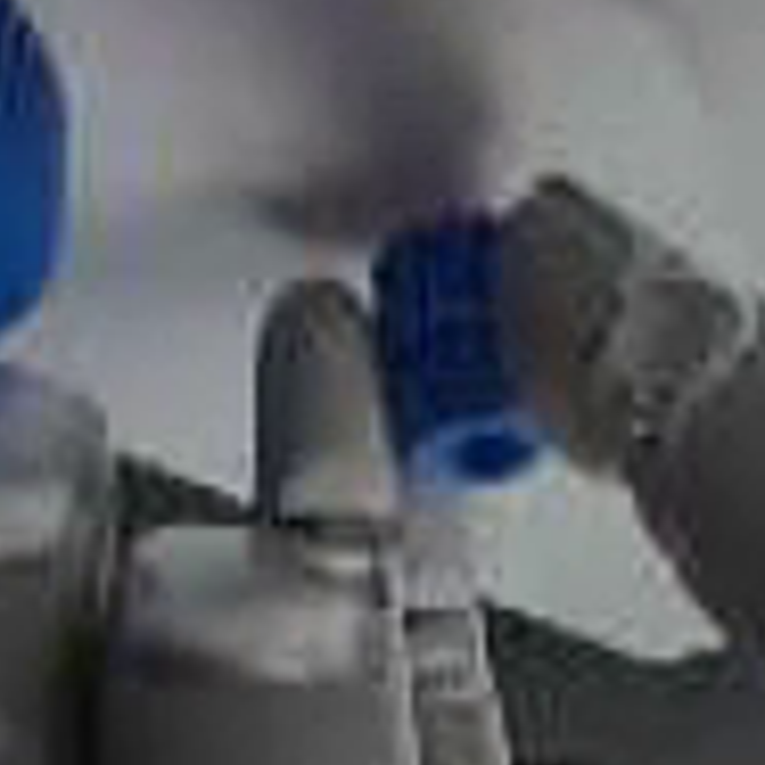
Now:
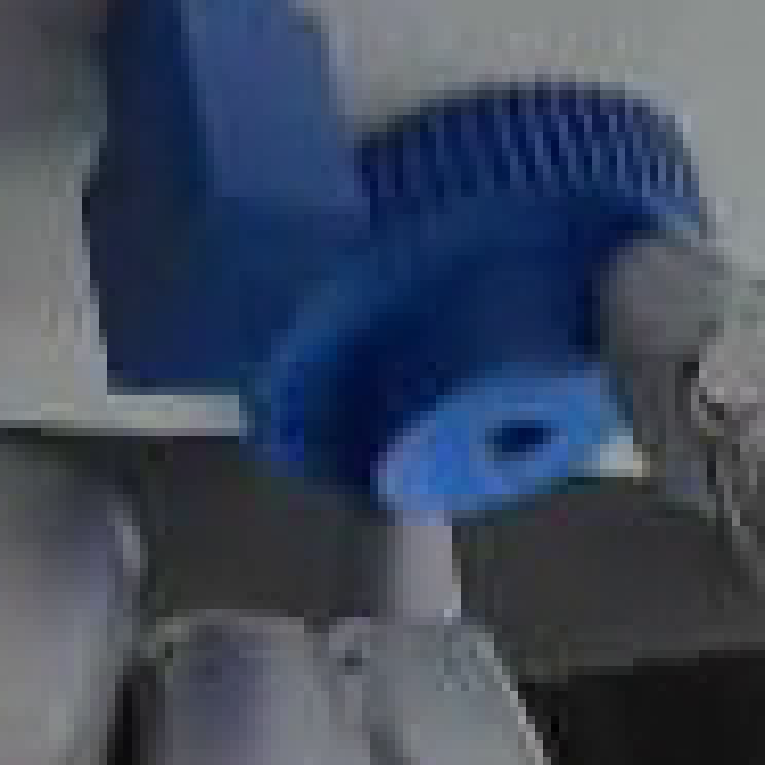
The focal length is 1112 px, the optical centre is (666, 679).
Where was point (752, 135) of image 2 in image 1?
[188, 10]
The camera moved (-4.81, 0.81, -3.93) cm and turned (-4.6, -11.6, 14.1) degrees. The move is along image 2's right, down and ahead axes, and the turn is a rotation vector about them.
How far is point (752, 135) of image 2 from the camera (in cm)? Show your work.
Same point in image 1: (188, 10)
Lens distortion: too large to triangulate
Estimated depth ≈ 13.4 cm
